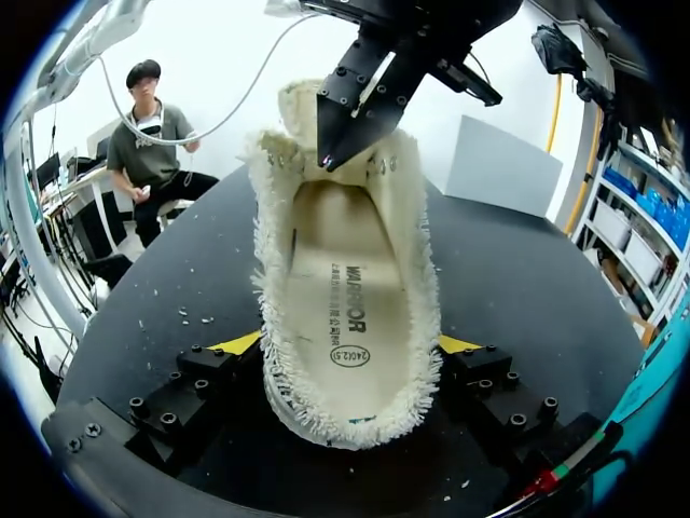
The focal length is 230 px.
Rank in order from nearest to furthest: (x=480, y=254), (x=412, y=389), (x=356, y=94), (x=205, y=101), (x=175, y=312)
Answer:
(x=412, y=389) < (x=356, y=94) < (x=175, y=312) < (x=480, y=254) < (x=205, y=101)

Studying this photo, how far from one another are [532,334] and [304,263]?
0.18 meters

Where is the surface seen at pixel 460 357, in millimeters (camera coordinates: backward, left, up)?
(-72, -43, -38)

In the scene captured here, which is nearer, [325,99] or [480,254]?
[325,99]

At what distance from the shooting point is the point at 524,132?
3.466 feet

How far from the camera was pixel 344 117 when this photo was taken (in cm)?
10.3

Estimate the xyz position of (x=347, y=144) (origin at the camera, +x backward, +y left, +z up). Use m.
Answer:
(-0.108, 0.000, 0.058)

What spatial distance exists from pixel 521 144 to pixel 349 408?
1.468 ft

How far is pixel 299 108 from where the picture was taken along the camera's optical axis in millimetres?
144

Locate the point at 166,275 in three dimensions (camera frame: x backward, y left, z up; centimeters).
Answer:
(-14.5, 14.9, -1.6)

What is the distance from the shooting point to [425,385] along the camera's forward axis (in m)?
0.08

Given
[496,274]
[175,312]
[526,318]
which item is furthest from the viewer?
[496,274]

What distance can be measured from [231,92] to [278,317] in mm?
1648

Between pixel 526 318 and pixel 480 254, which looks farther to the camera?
pixel 480 254

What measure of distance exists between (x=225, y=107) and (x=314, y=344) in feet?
5.48

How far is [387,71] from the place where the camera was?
9.5cm

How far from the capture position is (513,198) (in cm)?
34.4

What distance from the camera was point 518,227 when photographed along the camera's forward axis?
0.29 meters

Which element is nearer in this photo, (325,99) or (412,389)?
(412,389)

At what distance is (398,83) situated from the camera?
0.10m

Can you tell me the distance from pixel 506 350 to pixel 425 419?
0.08 meters

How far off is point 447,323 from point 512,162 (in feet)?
1.14

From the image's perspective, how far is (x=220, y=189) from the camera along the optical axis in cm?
29.6
